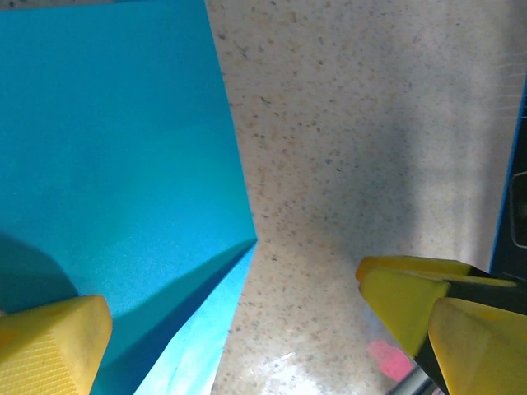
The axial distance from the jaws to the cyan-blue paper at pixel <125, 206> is 2.7 cm.
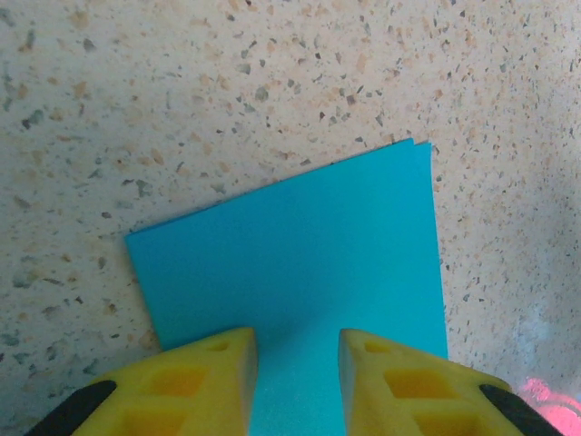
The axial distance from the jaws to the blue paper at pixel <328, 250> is 2.2 cm.
